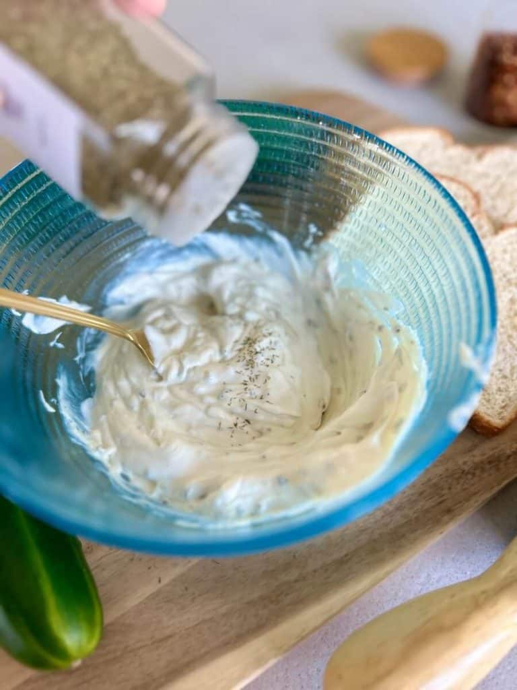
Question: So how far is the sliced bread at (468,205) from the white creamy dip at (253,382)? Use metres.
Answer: About 0.148 m.

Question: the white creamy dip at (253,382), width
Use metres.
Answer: About 0.142 m.

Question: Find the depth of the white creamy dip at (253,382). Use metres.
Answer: About 0.440 m.

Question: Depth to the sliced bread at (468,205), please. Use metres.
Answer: About 0.516 m.

